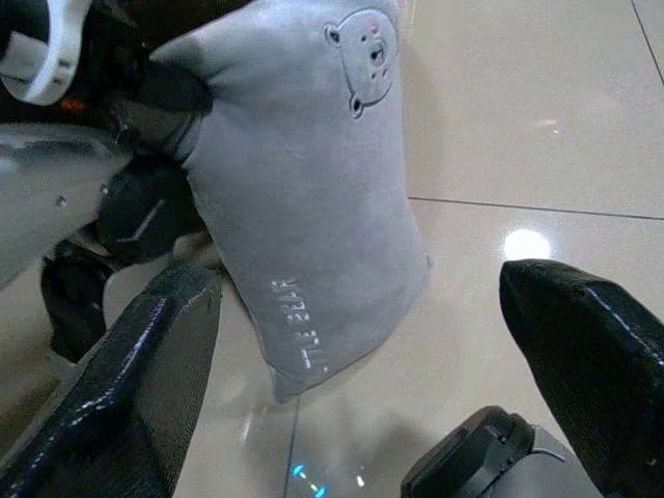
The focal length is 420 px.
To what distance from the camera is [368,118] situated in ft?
1.117

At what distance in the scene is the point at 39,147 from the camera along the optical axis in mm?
248

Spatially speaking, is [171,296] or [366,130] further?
[366,130]

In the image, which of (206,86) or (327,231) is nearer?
(206,86)

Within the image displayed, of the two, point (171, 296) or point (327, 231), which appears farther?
point (327, 231)

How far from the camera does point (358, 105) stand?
0.329 meters

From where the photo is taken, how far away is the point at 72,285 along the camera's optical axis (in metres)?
0.336

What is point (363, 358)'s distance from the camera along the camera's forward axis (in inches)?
18.73

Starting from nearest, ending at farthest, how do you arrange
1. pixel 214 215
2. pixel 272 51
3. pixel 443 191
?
pixel 272 51
pixel 214 215
pixel 443 191

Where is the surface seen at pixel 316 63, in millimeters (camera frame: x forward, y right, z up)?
(298, -10, 128)

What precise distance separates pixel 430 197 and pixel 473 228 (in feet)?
0.229

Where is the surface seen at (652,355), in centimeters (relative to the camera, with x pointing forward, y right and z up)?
(6.1, 4.7, -1.6)

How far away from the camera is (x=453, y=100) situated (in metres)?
0.638

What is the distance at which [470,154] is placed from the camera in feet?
1.948

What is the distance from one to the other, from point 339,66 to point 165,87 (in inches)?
4.86

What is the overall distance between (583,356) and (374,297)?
1.170ft

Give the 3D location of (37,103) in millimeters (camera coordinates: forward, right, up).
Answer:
(209, -146, 70)

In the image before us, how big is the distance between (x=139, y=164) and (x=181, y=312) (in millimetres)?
271

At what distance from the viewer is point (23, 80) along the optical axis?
199mm

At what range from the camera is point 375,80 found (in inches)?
13.01

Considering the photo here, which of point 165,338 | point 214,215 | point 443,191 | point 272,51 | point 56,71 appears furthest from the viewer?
point 443,191

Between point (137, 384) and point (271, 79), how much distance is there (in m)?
0.265

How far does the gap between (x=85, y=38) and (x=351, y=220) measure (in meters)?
0.233
